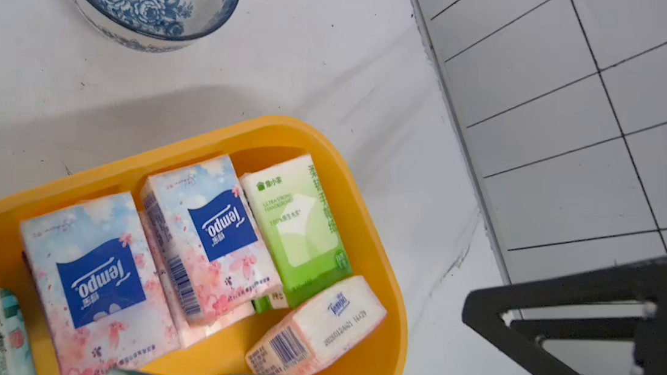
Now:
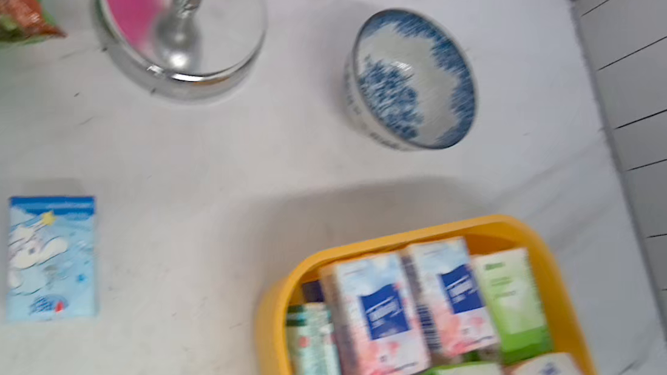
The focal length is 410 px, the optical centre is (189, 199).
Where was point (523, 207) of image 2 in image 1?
[332, 110]
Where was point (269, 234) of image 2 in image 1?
out of view
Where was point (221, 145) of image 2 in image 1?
out of view
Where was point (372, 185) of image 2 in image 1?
[134, 105]
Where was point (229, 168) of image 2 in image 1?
out of view
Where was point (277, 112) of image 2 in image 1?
out of view
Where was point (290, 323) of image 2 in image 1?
out of view
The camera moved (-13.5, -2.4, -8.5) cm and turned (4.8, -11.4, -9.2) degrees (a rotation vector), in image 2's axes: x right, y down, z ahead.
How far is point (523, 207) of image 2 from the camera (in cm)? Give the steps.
Match in image 1: (332, 110)
Lens distortion: small
Corrected for the turn = (332, 110) rotated by (-4.8, 11.4, 9.2) degrees = (440, 171)
Shift in x = 440 − 523 = -83 px
Pixels from centre = 440 − 189 = 251 px
Depth = (focal length × move right − pixels from centre × move ahead) / shift = (410 × (-13.5) − 251 × (-8.5)) / (-83) = (-5535 − (-2133.5)) / (-83) = -3401.5 / (-83) = 41.0 cm
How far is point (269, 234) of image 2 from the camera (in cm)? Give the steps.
Match in image 1: out of view, so can't triangulate
Estimated depth ≈ 32.3 cm
